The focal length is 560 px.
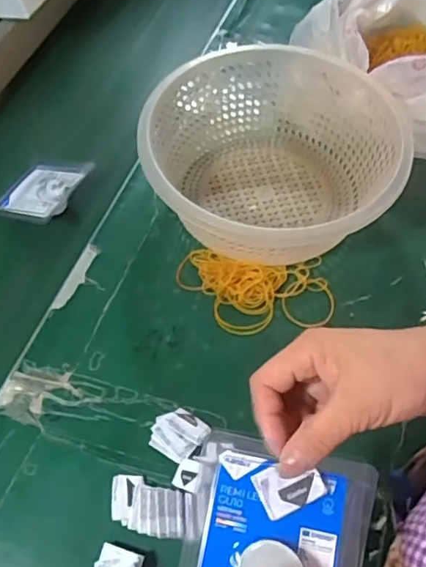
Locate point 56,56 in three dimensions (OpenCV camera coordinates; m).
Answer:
(-0.283, -0.410, 1.007)

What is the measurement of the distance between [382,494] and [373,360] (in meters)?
0.23

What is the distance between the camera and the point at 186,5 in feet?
3.51

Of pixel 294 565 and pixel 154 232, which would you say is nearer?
pixel 294 565

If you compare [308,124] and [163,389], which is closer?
[163,389]

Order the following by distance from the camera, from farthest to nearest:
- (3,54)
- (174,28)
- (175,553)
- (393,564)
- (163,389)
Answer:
(174,28), (3,54), (163,389), (175,553), (393,564)

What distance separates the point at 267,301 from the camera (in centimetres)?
59.0

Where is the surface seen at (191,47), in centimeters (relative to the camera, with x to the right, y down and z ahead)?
(-4.6, -48.7, 115.4)

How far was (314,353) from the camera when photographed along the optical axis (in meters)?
0.33

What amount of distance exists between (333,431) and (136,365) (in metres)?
0.28

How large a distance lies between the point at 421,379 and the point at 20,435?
371mm

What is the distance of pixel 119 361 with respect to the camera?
55.6cm

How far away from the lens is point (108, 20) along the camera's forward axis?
1024mm

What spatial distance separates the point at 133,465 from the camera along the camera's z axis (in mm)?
500

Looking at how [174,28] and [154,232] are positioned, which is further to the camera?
[174,28]

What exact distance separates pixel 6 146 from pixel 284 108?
562mm

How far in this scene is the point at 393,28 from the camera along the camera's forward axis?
775 mm

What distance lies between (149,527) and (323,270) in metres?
0.32

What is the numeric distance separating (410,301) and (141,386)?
0.30 meters

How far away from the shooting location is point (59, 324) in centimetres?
57.7

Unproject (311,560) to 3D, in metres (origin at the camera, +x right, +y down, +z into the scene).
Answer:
(0.055, 0.155, 0.311)

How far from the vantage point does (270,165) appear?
692mm

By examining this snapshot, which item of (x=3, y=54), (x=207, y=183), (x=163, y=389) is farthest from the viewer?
(x=3, y=54)
